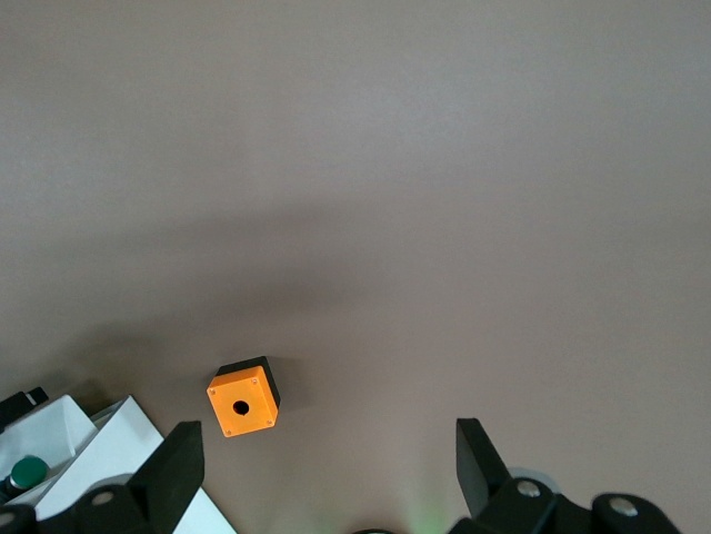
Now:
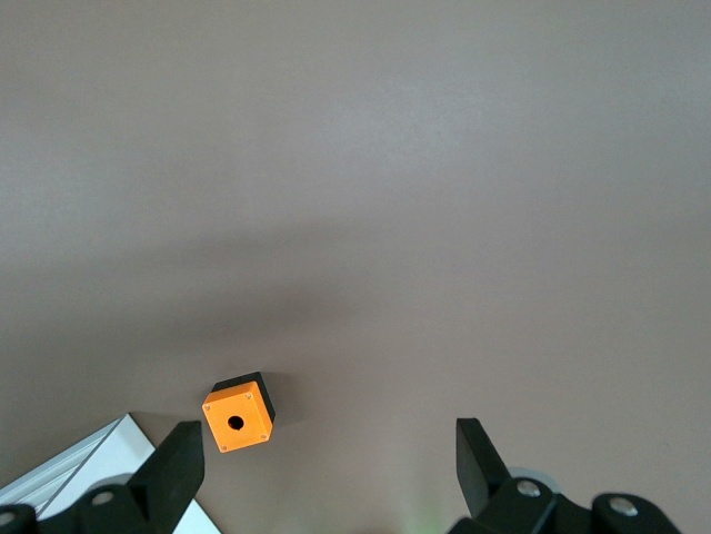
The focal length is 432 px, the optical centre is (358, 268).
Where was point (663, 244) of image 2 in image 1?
[685, 234]
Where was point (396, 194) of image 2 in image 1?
[411, 176]
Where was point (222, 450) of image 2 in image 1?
[227, 434]
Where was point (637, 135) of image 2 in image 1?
[664, 120]
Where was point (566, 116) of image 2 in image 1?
[591, 98]
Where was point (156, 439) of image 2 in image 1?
[159, 424]
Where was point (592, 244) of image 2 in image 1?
[611, 233]
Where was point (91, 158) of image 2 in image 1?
[93, 131]
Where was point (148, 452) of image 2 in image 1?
[151, 437]
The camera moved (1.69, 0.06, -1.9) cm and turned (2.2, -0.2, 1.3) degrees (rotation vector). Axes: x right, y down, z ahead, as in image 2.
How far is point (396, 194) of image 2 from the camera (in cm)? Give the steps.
In image 1: (411, 176)
Lens distortion: small
With the camera's turn undone = (411, 176) rotated by (-2.2, 0.2, -1.3) degrees = (410, 192)
Shift in x = 410 − 396 = 14 px
Pixels from centre = 410 − 358 = 52 px
Depth = (focal length × move right − pixels from centre × move ahead) ÷ shift = (432 × 1.69 − 52 × (-1.9)) ÷ 14 = (730.08 − (-98.8)) ÷ 14 = 828.88 ÷ 14 = 59.2 cm
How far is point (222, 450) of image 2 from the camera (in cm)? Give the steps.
In image 1: (227, 434)
Lens distortion: small
With the camera's turn undone = (227, 434) rotated by (-2.2, 0.2, -1.3) degrees = (231, 456)
Shift in x = 231 − 222 = 9 px, too small to triangulate
Estimated depth ≈ 59.7 cm
